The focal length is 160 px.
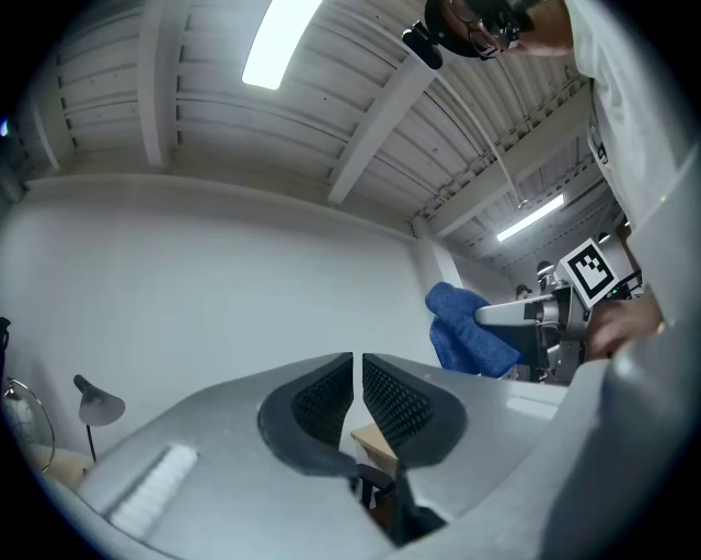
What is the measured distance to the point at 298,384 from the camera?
0.07m

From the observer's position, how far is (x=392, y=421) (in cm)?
7.6

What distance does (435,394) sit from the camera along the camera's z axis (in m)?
0.06

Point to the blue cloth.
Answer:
[466,327]

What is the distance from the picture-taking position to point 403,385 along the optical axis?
0.231ft

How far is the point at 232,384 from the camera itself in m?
0.06

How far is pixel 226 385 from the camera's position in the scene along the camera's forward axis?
0.190 feet

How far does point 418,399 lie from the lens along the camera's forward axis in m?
0.06

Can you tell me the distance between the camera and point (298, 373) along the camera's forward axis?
7.6 cm
